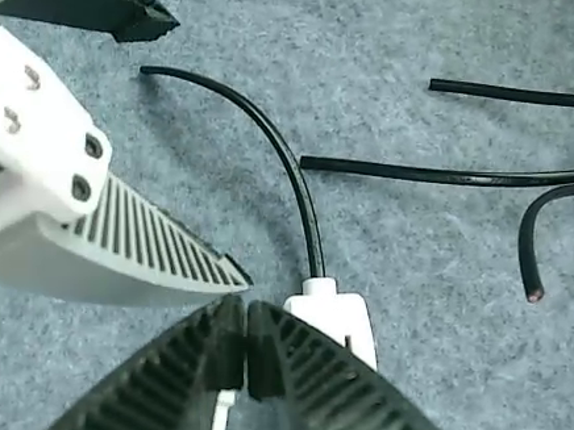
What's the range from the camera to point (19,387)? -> 0.214 meters, roughly.
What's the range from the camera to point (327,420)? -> 0.092 meters, roughly.
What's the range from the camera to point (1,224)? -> 0.111 meters, roughly.
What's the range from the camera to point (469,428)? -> 0.217 meters, roughly.
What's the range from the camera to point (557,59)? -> 0.302 meters, roughly.
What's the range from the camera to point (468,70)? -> 0.298 meters, roughly.
